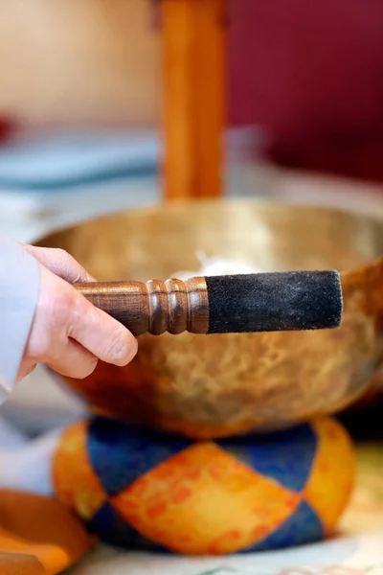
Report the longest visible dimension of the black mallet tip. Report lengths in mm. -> 82 mm
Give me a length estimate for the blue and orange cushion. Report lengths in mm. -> 229 mm
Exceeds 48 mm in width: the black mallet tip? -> Nope
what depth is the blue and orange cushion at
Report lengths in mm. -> 822 mm
